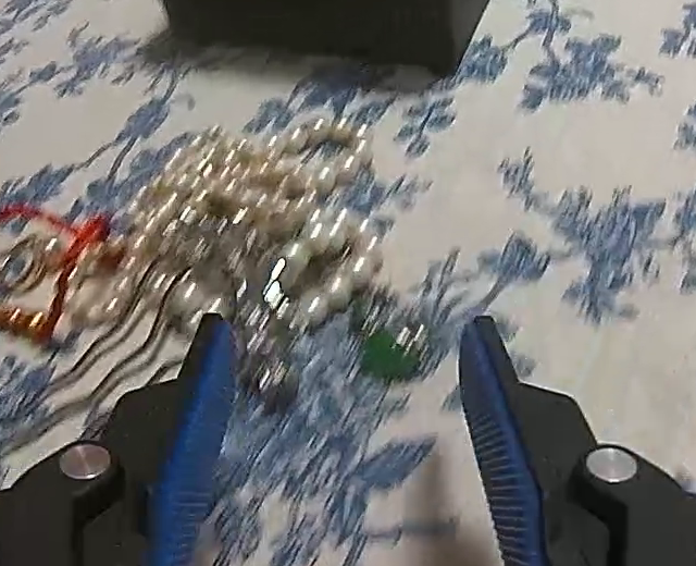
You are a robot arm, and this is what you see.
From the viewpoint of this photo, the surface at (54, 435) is 7 inches away.
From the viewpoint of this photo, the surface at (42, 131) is 10 inches away.
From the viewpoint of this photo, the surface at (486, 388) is 4 inches away.
